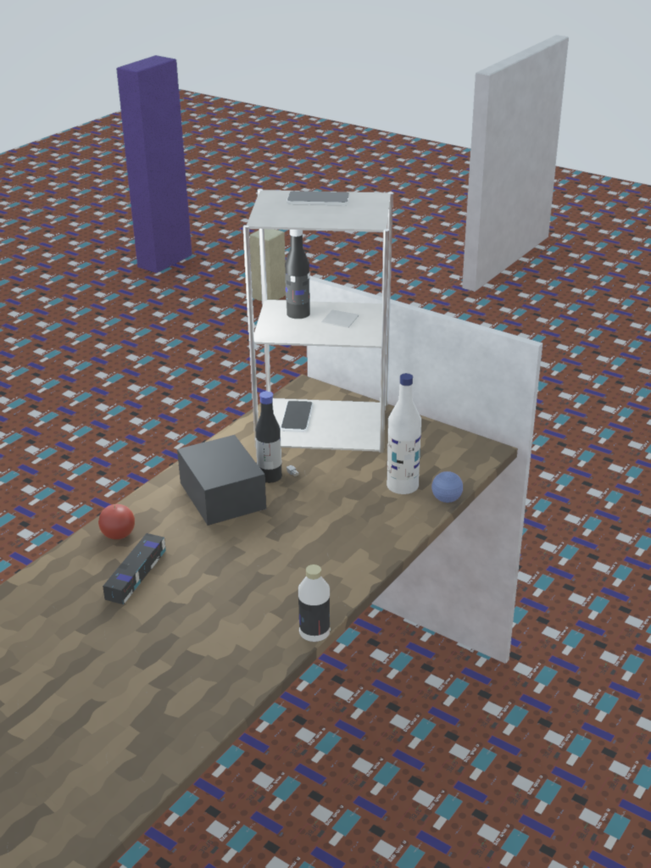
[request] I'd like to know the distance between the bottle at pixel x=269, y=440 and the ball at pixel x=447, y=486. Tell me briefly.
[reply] Close to 0.43 m.
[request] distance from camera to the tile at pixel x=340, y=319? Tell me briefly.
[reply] About 2.80 m from the camera.
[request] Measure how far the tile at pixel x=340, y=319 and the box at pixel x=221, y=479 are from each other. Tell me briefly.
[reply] They're about 0.53 m apart.
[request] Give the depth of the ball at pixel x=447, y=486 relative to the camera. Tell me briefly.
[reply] The depth is 2.62 m.
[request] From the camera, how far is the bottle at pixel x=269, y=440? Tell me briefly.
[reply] I'd say 2.67 m.
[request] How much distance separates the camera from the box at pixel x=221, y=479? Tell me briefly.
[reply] 2.58 m, roughly.
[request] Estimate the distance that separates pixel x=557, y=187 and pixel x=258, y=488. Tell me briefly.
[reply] About 4.51 m.
